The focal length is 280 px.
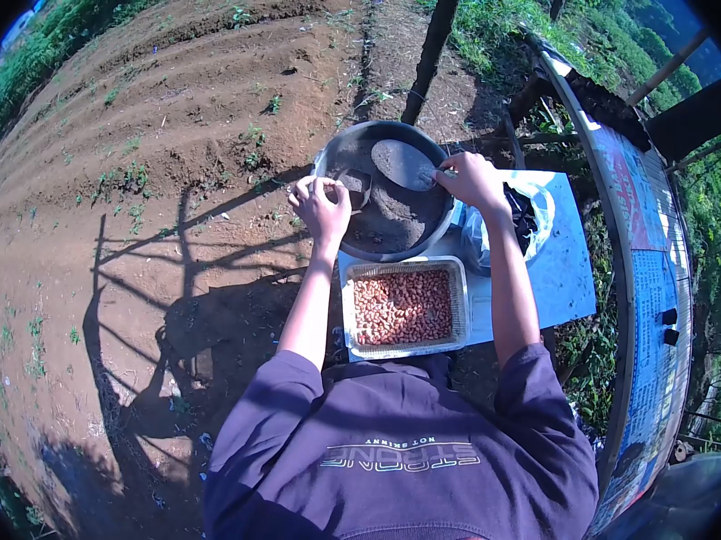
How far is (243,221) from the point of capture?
1.374 m

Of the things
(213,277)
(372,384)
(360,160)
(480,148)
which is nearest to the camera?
(372,384)

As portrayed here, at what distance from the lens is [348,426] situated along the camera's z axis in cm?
27.5

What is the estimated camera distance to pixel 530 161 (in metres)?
1.381

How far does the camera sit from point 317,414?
0.289 metres

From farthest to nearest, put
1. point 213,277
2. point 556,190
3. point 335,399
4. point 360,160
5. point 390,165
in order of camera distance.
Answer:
point 213,277 > point 556,190 > point 360,160 > point 390,165 > point 335,399

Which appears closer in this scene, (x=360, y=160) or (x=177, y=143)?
(x=360, y=160)

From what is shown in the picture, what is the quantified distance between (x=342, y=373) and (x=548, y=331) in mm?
901

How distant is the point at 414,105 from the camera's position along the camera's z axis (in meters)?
1.129

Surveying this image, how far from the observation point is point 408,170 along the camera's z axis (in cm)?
49.3

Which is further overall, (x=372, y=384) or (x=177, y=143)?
(x=177, y=143)

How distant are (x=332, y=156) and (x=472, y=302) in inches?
18.55

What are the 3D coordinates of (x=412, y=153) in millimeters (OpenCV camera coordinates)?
(100, -227, 499)

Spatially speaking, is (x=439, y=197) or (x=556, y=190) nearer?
(x=439, y=197)

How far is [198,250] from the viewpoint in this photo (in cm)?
125.5

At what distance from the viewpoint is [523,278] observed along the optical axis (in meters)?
0.333

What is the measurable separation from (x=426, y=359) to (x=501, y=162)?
1.378 m

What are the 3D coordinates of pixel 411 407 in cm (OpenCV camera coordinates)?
(6.9, 18.3, 33.3)

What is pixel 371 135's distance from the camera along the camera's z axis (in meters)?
0.552

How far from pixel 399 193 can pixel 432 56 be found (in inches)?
29.35

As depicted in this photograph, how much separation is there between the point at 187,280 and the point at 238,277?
27.6 cm

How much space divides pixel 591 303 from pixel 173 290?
169.8 cm

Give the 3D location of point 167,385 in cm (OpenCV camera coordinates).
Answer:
(-99.9, 59.5, 108.7)
